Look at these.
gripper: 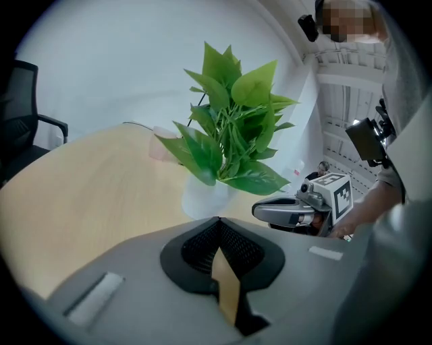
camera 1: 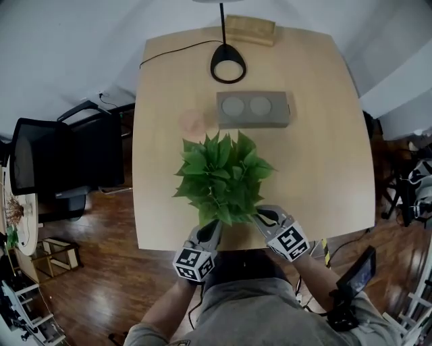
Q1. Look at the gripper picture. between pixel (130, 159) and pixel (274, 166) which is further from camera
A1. Pixel (274, 166) sits farther back.

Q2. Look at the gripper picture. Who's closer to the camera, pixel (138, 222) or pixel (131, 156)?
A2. Pixel (138, 222).

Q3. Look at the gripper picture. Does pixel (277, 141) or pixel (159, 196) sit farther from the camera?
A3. Pixel (277, 141), I'd say.

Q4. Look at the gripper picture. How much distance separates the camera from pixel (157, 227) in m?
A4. I'd estimate 0.141 meters.

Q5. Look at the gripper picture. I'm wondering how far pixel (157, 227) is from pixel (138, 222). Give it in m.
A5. Around 0.032 meters.

